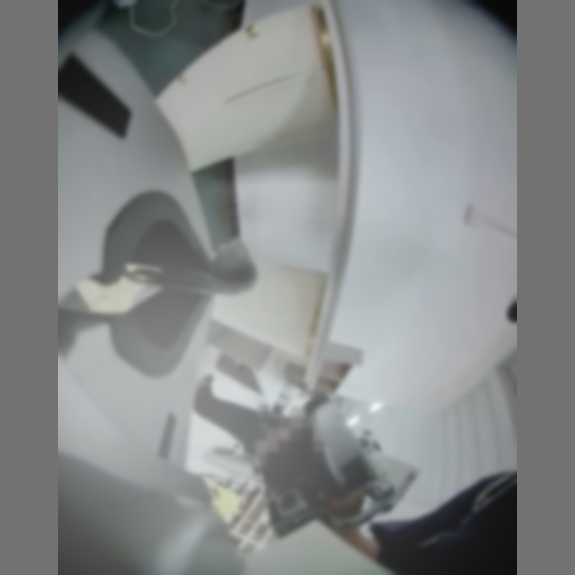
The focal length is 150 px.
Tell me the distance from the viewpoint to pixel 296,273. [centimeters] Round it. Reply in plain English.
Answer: I'd say 43 centimeters.
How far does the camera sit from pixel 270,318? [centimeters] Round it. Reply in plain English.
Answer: Around 41 centimeters.
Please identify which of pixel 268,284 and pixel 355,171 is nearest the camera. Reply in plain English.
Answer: Pixel 355,171.
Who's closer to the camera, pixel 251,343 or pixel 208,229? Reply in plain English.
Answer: Pixel 208,229 is nearer the lens.
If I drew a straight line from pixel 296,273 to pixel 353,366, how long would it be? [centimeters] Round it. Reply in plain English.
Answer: It comes to 88 centimeters.
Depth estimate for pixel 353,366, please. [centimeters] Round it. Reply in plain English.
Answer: It's 92 centimeters away.
